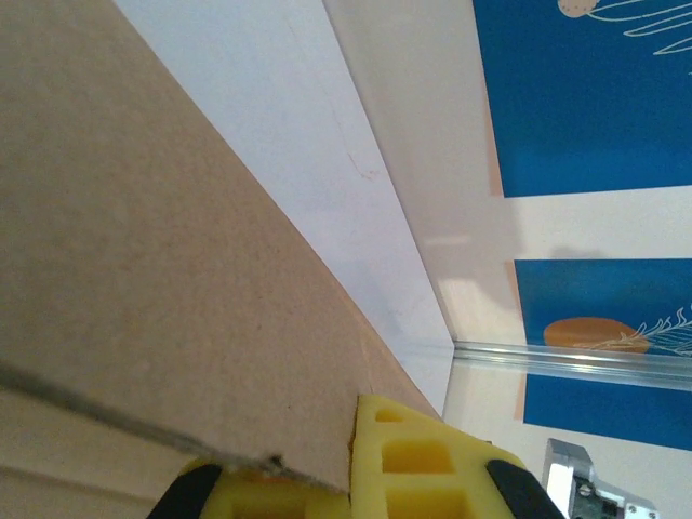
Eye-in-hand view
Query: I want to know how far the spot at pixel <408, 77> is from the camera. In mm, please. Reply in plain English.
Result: The spot at pixel <408, 77> lies at roughly 469 mm from the camera.
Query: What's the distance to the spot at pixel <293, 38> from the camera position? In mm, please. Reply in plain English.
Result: The estimated depth of the spot at pixel <293, 38> from the camera is 360 mm.
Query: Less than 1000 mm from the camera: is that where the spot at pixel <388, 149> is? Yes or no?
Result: Yes.
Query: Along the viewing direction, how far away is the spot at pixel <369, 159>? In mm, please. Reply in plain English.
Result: The camera is separated from the spot at pixel <369, 159> by 492 mm.
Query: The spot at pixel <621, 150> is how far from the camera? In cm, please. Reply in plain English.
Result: The spot at pixel <621, 150> appears at a camera distance of 46.1 cm.
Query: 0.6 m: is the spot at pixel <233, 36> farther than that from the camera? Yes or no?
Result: No.
